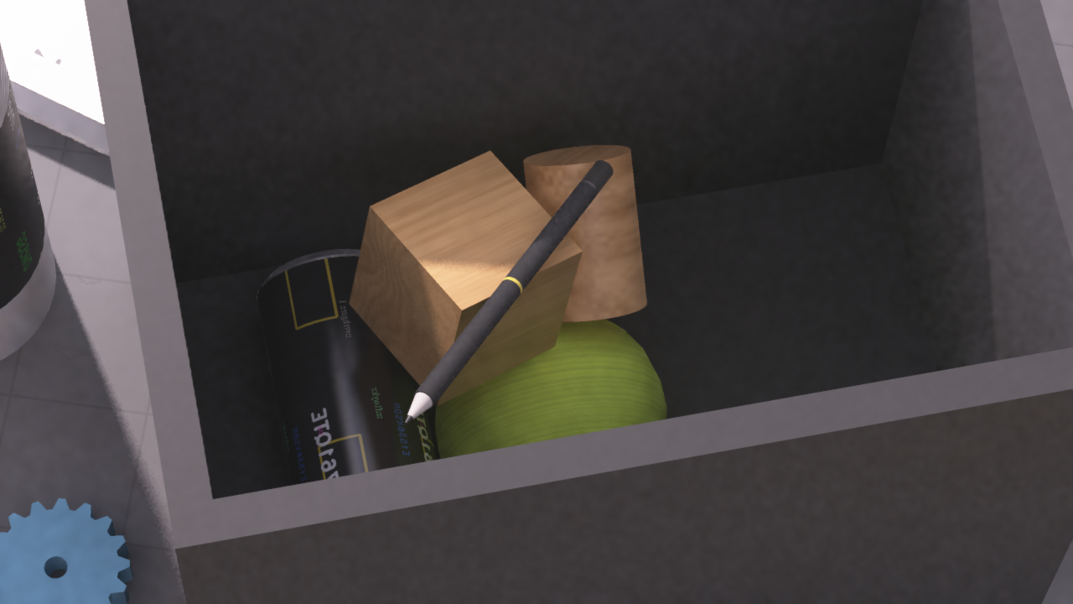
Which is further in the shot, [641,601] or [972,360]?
[972,360]

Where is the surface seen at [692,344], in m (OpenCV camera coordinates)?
(0.058, 0.016, 1.275)

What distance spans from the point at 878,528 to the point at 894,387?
0.096 m

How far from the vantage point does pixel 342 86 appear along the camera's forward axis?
1165mm

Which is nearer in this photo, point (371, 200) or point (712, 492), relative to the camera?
point (712, 492)

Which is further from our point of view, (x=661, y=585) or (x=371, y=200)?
(x=371, y=200)

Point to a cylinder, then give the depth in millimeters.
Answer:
[596, 229], 1172 millimeters

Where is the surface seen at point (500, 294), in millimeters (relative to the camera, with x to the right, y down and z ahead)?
(-12, -2, 1114)

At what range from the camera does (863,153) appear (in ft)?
4.255

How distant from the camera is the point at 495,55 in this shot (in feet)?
3.828

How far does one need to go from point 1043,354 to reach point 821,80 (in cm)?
22.3

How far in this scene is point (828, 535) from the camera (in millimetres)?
1114

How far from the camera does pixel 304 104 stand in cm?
117.2

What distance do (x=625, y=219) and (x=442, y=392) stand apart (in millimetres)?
125

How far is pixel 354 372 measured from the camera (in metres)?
1.210

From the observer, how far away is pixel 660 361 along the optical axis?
1272 mm

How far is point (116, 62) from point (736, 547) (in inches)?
9.97

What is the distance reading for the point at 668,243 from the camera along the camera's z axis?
4.239 ft
